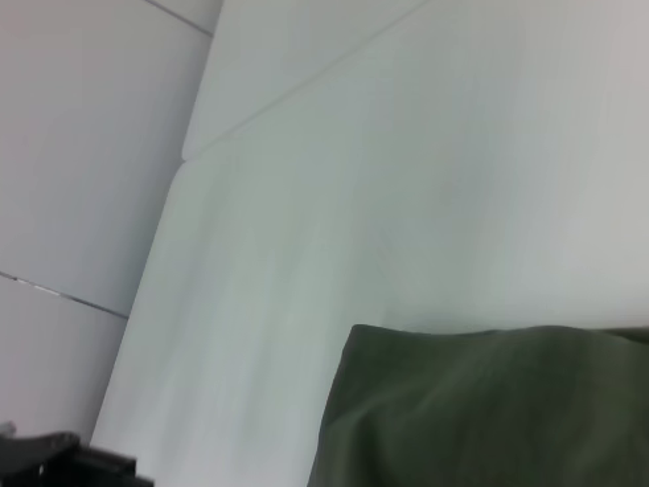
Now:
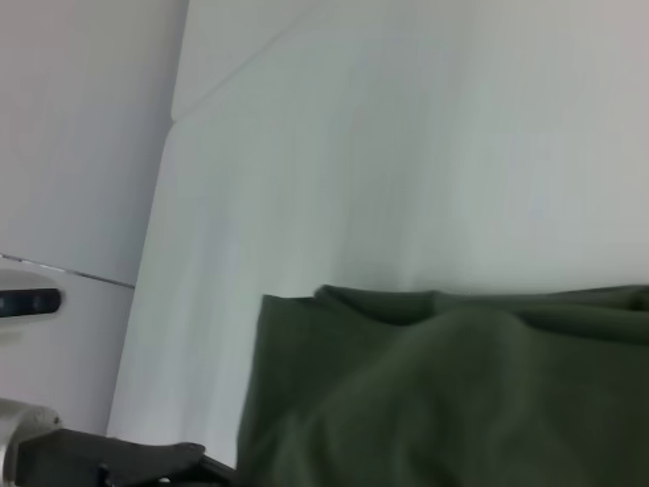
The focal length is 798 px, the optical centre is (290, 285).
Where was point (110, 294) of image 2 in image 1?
[102, 321]
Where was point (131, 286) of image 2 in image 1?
[125, 316]
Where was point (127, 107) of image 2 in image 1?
[138, 142]
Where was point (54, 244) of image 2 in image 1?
[52, 266]
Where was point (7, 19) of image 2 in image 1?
[32, 46]
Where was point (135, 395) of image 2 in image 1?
[115, 423]
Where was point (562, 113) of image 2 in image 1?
[556, 185]
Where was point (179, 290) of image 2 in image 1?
[170, 323]
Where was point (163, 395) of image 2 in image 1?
[143, 425]
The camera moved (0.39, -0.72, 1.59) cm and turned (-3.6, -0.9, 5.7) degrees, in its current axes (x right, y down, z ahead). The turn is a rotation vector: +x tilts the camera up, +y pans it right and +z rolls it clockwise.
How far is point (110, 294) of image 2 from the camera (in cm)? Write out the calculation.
Same point in image 1: (102, 321)
Lens distortion: small
With the camera's turn undone = (102, 321) rotated by (3.6, 0.9, -5.7) degrees = (117, 289)
Shift in x = 117 - 110 = 7 px, too small to triangulate
Depth ≈ 105.5 cm
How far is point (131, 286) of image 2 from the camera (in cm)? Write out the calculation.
Same point in image 1: (125, 316)
Lens distortion: small
With the camera's turn undone = (125, 316) rotated by (3.6, 0.9, -5.7) degrees = (140, 281)
Shift in x = 140 - 131 = 9 px, too small to triangulate
Depth ≈ 106.9 cm
